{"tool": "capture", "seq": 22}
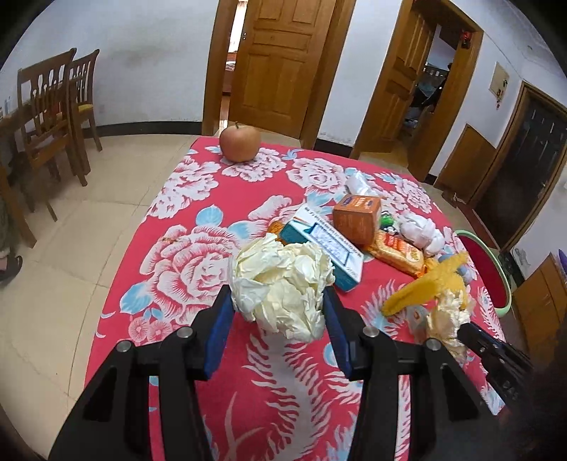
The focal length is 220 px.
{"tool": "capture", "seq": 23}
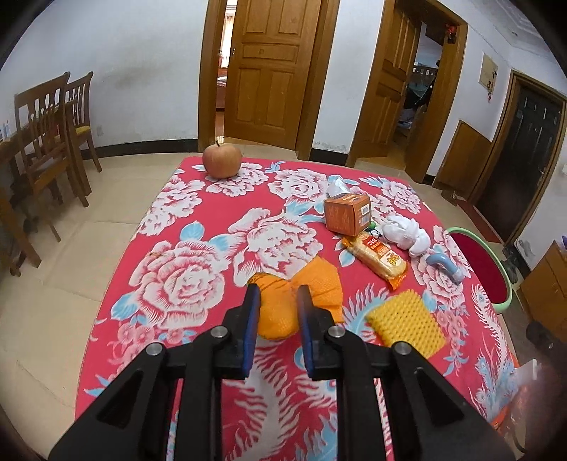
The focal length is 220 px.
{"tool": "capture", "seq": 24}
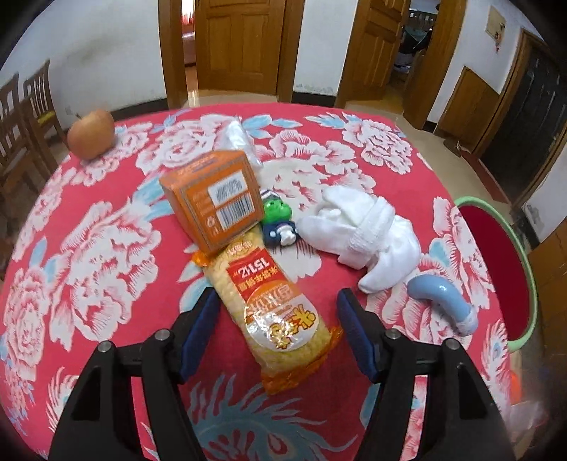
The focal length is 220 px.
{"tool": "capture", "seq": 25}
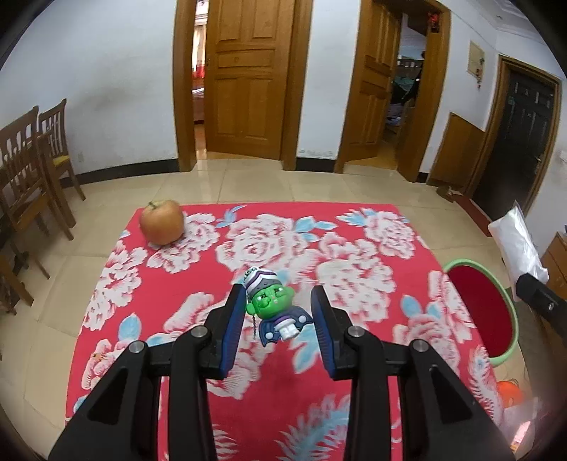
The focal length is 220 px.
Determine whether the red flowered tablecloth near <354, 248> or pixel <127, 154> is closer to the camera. The red flowered tablecloth near <354, 248>.
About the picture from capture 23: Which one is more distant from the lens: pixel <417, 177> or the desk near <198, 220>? Pixel <417, 177>.
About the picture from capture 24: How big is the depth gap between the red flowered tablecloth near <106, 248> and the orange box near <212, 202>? About 2.6cm.
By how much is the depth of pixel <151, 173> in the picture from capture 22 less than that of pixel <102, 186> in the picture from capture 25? 27.2cm.
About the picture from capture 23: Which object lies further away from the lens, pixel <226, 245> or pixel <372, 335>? Pixel <226, 245>.
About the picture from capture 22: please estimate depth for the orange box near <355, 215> About 23.4cm.
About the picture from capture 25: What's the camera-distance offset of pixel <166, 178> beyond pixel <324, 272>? About 130.7cm.
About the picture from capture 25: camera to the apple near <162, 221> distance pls About 27.2cm.
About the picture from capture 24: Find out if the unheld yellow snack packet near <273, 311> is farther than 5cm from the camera Yep.
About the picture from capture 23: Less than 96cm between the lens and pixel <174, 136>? Nope.
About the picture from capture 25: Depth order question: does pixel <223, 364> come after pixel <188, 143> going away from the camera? Nope.
